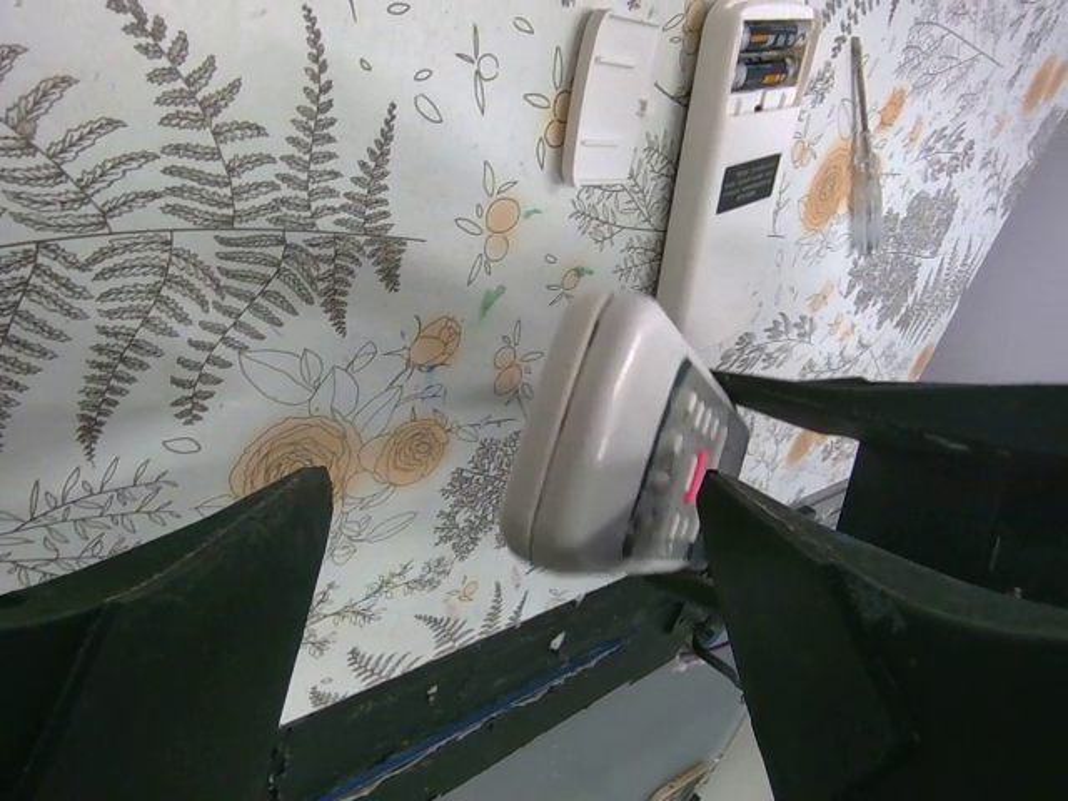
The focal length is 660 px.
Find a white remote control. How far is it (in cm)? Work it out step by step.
Location: (631, 421)
Endpoints: (593, 571), (671, 324)
Size in the image = sqrt((671 - 593)^2 + (571 - 324)^2) = 259 px
Real size ≈ 4.9 cm
Distance from the camera = focal length * real size / size in the image = 660 * 4.9 / 259 = 12.5 cm
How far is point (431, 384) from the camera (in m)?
0.21
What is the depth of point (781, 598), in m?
0.10
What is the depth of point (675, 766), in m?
0.74
